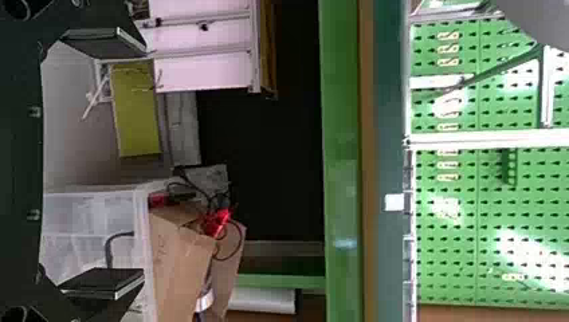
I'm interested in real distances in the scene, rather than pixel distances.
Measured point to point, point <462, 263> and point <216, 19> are 127 centimeters apart.
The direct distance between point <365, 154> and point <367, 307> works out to 22 centimeters.
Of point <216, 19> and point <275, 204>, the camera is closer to point <216, 19>.
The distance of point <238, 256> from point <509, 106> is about 113 centimeters.
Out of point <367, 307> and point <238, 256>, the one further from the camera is point <238, 256>.
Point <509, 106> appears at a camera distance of 109 centimeters.
